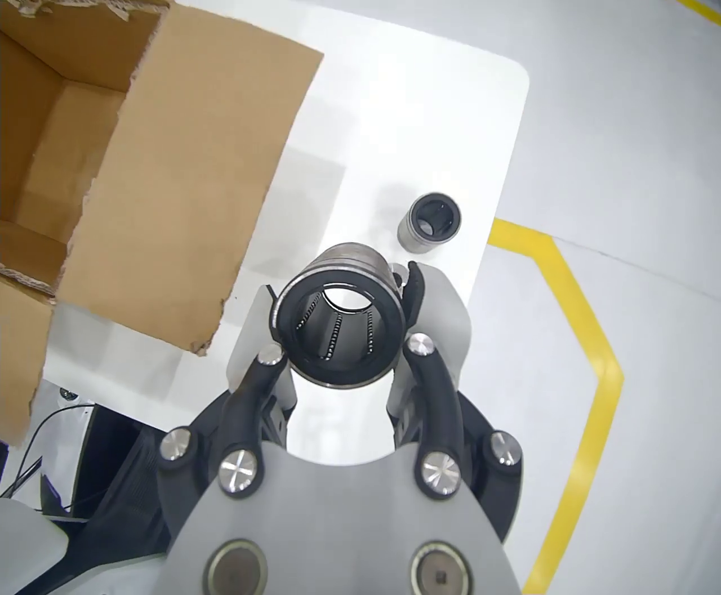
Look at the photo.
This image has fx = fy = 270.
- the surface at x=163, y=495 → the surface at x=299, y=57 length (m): 0.244
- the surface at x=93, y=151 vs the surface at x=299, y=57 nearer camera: surface at x=299, y=57
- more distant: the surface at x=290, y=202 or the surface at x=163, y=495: surface at x=290, y=202
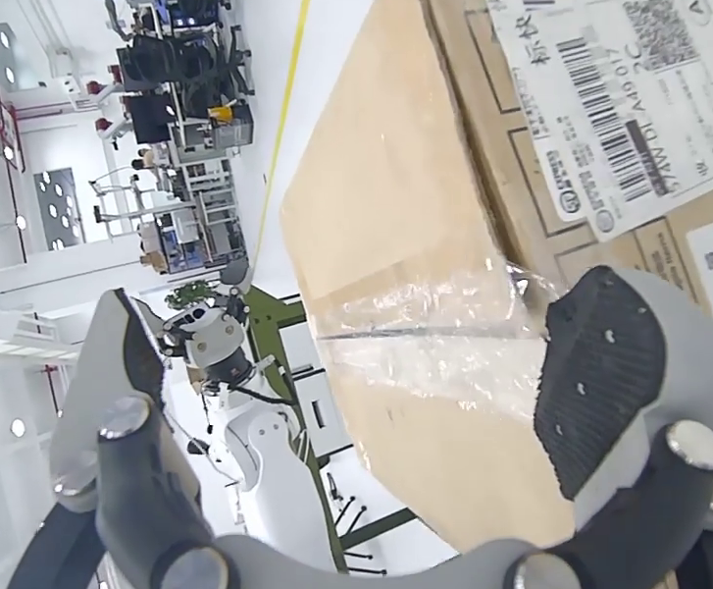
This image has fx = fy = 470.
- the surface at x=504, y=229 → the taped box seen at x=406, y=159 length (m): 0.052
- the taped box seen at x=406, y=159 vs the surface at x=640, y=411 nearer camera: surface at x=640, y=411
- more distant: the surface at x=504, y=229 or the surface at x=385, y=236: surface at x=385, y=236
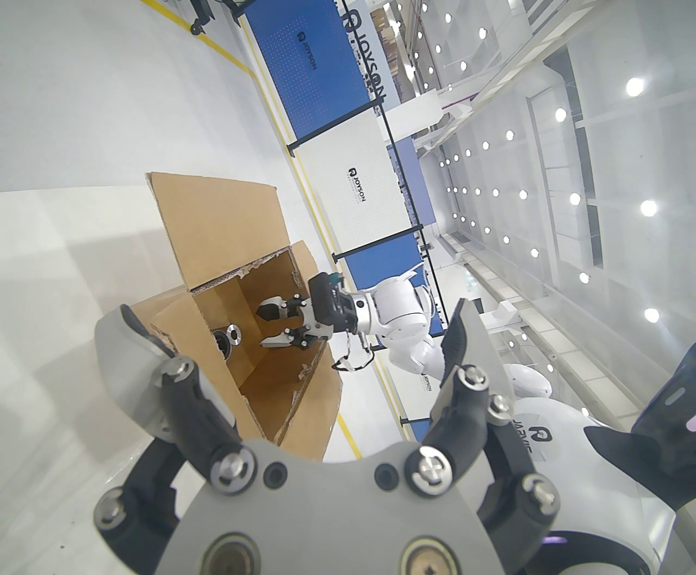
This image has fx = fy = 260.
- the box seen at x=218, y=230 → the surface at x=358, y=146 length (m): 2.942
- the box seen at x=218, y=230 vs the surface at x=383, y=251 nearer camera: box seen at x=218, y=230
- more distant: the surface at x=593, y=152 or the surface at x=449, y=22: surface at x=449, y=22
